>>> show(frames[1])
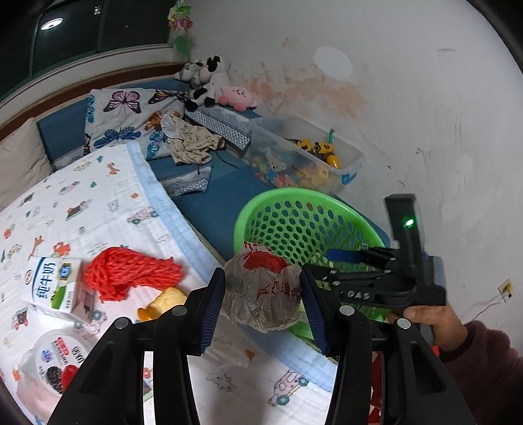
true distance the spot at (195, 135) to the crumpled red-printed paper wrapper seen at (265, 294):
99.5 cm
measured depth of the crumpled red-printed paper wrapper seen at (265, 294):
10.2 cm
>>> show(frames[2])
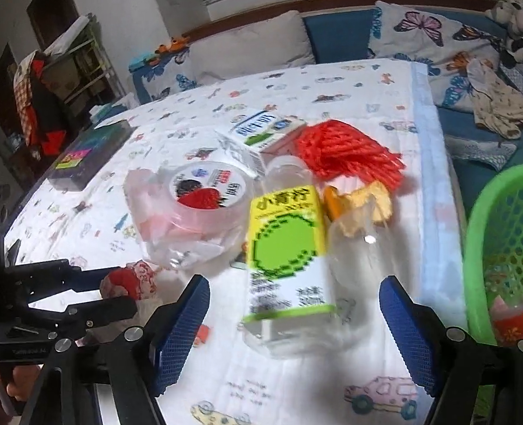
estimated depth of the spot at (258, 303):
14.5 cm
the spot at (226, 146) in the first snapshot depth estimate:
101.4 cm
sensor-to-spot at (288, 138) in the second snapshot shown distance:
26.5 cm
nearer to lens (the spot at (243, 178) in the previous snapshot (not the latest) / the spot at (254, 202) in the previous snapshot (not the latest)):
the spot at (254, 202) in the previous snapshot (not the latest)
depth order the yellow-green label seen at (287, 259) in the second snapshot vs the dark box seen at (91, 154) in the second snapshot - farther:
the dark box
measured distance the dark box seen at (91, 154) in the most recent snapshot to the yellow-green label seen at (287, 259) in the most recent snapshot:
54.1 cm
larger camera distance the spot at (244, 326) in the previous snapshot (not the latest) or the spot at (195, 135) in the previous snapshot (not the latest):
the spot at (195, 135) in the previous snapshot (not the latest)
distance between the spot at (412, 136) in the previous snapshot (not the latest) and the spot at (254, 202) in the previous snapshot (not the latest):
73.8 cm
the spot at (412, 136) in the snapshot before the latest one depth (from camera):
57.6 cm
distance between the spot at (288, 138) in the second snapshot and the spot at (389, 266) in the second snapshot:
15.9 cm
